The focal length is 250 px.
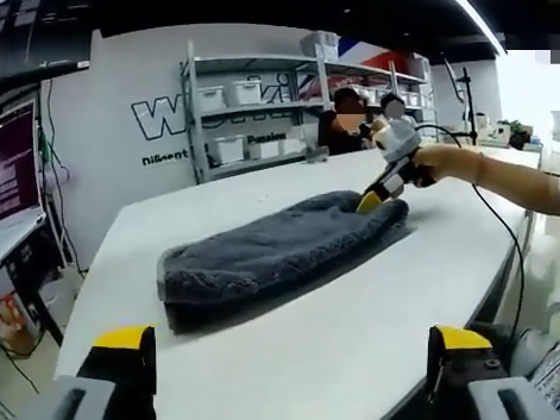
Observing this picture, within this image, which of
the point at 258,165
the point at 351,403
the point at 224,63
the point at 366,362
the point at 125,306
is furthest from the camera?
the point at 258,165

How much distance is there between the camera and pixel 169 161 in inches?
100.39

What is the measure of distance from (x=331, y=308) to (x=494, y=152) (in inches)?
62.79

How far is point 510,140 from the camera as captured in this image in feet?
6.879

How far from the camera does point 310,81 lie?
319.8 centimetres

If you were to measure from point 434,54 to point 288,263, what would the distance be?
6.173 meters

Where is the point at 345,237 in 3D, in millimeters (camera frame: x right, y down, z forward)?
(81, 34, 303)

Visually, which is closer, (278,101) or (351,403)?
(351,403)

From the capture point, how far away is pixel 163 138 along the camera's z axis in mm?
2481

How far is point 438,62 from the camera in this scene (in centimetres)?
423.6

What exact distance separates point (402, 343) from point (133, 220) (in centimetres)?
79.6

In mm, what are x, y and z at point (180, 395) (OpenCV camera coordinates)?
(-82, 142, 145)

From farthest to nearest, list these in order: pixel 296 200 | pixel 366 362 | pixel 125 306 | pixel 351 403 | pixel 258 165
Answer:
1. pixel 258 165
2. pixel 296 200
3. pixel 125 306
4. pixel 366 362
5. pixel 351 403

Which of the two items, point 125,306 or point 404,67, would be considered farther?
point 404,67

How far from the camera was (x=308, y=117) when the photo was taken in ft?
10.671

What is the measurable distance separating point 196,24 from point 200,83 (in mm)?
872

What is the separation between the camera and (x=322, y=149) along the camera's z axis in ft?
4.146

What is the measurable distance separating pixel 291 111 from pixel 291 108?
0.073 metres

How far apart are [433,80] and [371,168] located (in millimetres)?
5550

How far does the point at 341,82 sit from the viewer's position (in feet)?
11.064

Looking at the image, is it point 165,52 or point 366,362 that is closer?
point 366,362

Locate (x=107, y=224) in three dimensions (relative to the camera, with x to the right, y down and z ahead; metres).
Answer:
(-1.823, 0.136, 2.187)

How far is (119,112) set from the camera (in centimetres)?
216.6
